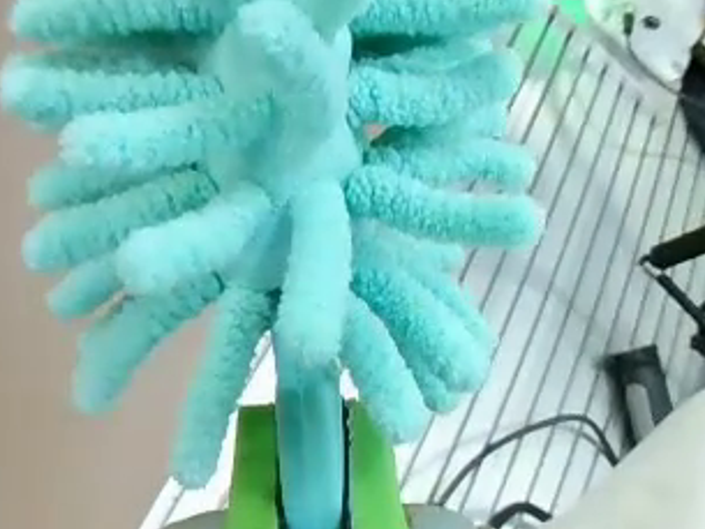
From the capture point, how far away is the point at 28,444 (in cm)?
36.8

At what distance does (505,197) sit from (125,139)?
0.05m

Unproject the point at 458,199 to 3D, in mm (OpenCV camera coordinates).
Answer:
(15, -9, 114)

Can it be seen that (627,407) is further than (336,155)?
Yes

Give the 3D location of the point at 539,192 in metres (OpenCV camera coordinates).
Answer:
(0.185, -0.070, 0.815)

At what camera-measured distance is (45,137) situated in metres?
0.41

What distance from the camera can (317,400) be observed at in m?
0.12

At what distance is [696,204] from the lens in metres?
0.96

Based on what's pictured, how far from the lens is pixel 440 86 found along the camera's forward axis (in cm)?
11.1

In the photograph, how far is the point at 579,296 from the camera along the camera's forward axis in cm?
80.1

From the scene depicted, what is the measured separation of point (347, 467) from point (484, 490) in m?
0.57

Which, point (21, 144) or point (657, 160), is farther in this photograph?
point (657, 160)

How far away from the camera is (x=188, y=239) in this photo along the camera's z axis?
0.10 metres

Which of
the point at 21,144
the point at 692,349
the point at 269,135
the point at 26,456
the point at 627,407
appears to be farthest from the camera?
the point at 692,349

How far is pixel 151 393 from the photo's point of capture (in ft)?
1.34

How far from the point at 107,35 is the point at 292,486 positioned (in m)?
0.07

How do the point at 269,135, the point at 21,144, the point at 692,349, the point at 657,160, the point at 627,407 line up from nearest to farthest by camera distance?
the point at 269,135 < the point at 21,144 < the point at 627,407 < the point at 692,349 < the point at 657,160

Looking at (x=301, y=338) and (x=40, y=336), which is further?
(x=40, y=336)

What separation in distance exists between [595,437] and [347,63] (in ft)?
2.34

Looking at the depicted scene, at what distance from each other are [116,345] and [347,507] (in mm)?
41

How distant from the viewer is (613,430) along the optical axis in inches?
30.17

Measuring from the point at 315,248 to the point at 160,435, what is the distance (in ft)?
1.07

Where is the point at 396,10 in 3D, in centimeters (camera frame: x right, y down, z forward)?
(0.6, -3.3, 10.6)
